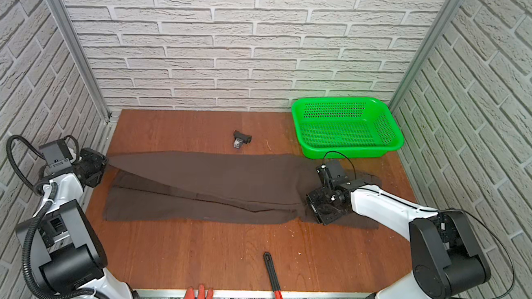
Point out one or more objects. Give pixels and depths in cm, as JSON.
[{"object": "small black clamp part", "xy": [239, 138], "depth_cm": 113.7}, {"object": "green plastic basket", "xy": [359, 127], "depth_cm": 121.9}]
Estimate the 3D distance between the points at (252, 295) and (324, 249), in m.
0.253
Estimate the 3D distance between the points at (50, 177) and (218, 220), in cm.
48.9
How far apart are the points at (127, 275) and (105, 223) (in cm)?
18.5
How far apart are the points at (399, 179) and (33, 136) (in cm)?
118.8
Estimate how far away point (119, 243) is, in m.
0.894
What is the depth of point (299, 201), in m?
0.951
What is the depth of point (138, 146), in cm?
113.3
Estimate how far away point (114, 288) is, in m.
0.569
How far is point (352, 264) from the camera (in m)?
0.867
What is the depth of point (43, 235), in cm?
48.6
